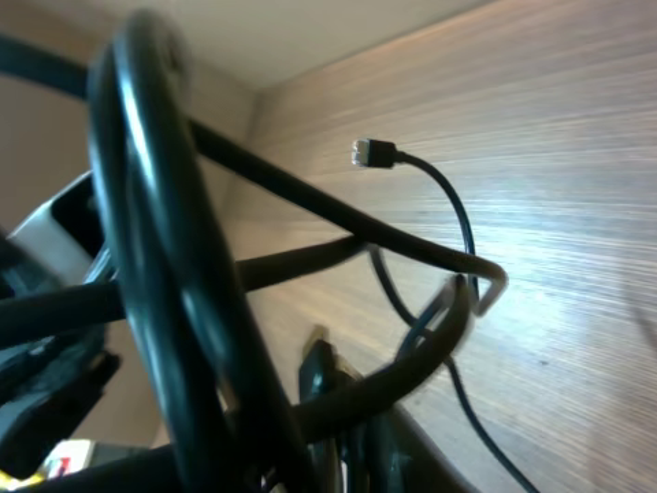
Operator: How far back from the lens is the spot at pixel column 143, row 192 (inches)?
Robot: 2.6
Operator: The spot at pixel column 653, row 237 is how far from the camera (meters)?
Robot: 0.286
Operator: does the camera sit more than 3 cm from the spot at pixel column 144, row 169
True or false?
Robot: True.
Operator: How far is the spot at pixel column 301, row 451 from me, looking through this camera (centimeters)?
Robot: 7.1
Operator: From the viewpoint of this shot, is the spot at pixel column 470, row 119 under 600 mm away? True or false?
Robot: True.
